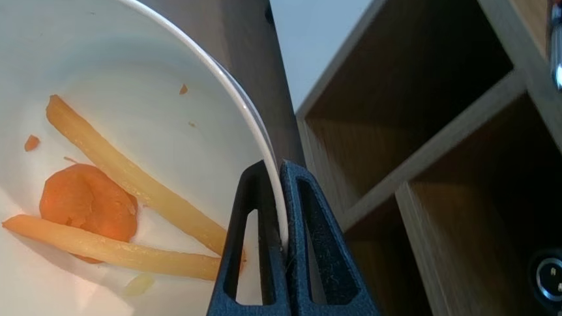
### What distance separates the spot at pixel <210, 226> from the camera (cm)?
Depth: 14.3 cm.

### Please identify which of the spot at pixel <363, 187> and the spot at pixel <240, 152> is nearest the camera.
The spot at pixel <240, 152> is closer.

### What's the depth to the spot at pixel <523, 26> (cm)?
Somewhere near 31.4 cm.

